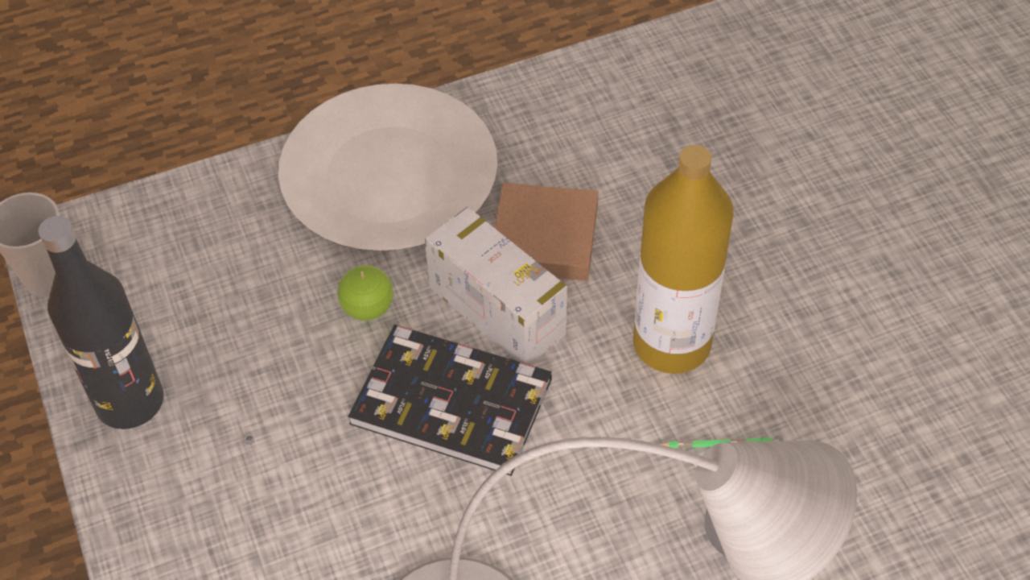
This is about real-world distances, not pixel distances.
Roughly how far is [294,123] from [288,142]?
3.061 ft

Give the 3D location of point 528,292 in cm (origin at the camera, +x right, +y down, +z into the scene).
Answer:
(1.4, 0.2, 156.6)

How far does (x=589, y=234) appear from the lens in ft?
5.557

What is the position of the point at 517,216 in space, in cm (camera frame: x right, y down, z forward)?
(0.3, -8.6, 171.1)

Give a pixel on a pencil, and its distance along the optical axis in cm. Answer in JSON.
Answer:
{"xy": [710, 442], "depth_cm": 155.3}

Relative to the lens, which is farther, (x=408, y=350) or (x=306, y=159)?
(x=306, y=159)

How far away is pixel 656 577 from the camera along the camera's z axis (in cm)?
147.2

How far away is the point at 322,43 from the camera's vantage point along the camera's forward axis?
2826 mm

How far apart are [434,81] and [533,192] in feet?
3.550

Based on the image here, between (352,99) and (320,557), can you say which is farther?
(352,99)

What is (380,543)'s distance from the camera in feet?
4.917

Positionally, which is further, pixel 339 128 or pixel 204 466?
pixel 339 128

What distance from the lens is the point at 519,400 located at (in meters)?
1.577

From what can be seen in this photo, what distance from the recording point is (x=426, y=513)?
1518 millimetres

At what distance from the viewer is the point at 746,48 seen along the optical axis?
6.245ft

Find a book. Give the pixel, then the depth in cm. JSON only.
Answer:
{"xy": [451, 398], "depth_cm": 158.0}

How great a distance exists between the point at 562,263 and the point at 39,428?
107.6 centimetres

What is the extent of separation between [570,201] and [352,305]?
291mm

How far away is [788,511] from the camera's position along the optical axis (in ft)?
3.593
